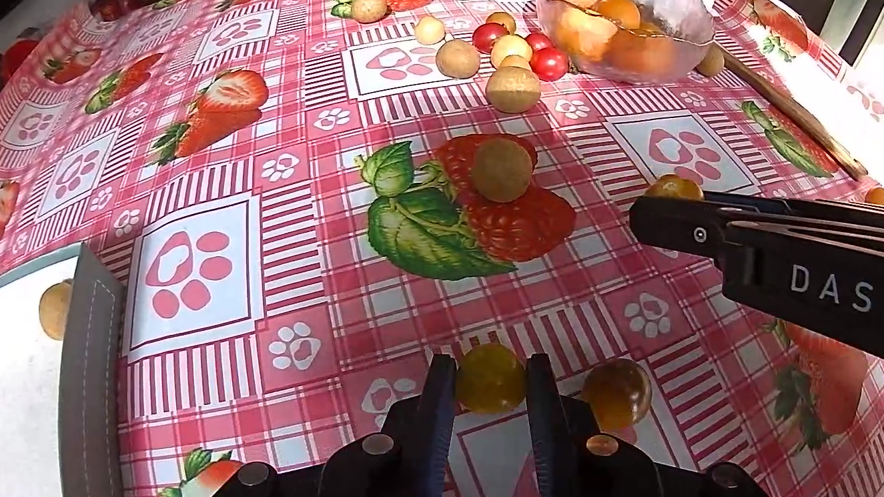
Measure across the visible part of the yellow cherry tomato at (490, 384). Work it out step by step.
Physical size ≈ 2.1 cm
Opposite edges: (490, 343), (490, 413)
Size in pixels = 413 - 343 = 70 px
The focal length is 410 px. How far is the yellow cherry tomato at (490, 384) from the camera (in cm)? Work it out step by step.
Depth = focal length * physical size / size in pixels = 410 * 2.1 / 70 = 12.3 cm
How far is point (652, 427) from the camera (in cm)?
12.5
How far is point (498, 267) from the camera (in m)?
0.155
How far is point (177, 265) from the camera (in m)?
0.142
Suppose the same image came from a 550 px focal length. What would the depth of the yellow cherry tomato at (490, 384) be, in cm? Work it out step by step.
Depth = focal length * physical size / size in pixels = 550 * 2.1 / 70 = 16.5 cm
